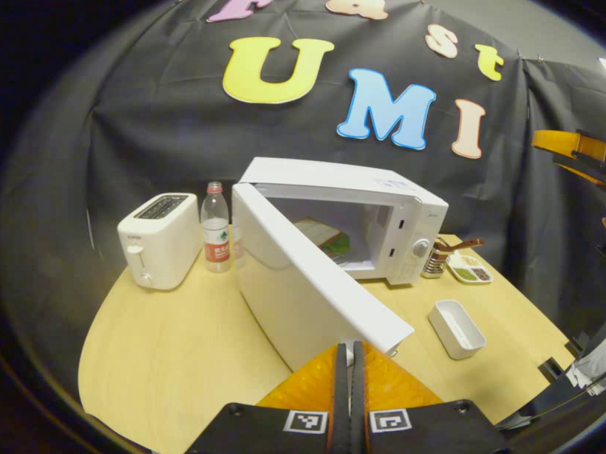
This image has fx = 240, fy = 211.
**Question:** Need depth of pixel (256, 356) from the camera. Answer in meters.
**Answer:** Roughly 0.347 meters.

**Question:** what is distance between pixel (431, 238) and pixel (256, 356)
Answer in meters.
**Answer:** Roughly 0.466 meters.

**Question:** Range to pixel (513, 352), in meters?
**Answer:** Roughly 0.306 meters.

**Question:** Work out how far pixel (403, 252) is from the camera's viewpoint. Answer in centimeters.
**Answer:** Roughly 50.5 centimeters.

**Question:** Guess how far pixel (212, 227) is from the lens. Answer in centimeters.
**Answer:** Roughly 52.0 centimeters.

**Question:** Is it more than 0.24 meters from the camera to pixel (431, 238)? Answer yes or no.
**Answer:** Yes.

